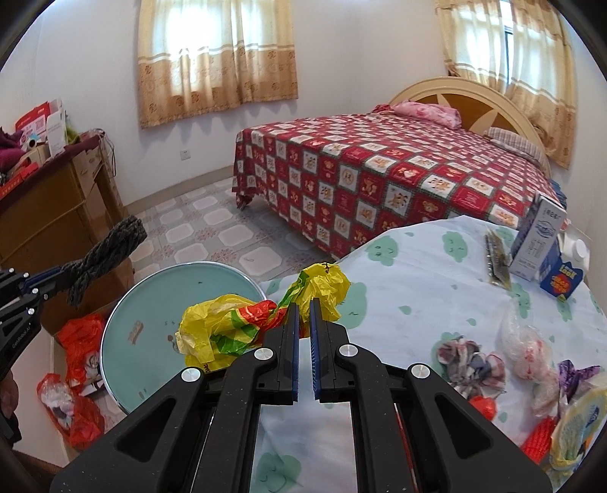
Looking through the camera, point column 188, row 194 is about 190.8 centimetres away.
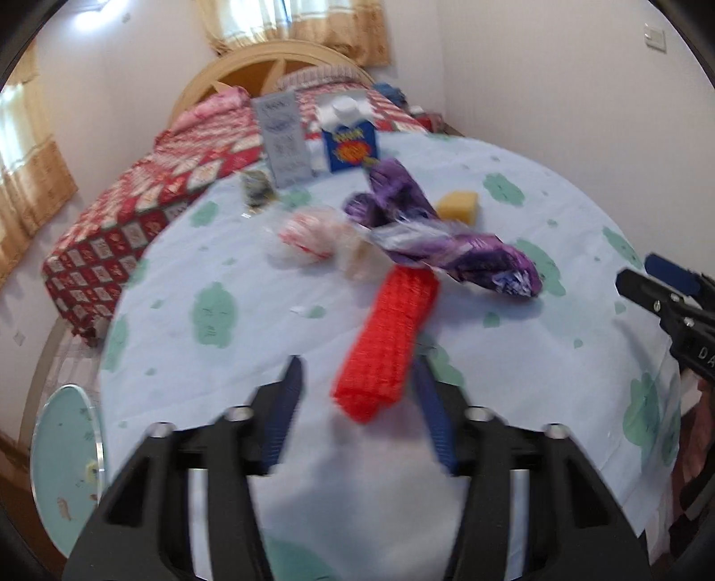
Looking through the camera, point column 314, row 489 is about 11.4 centimetres away.
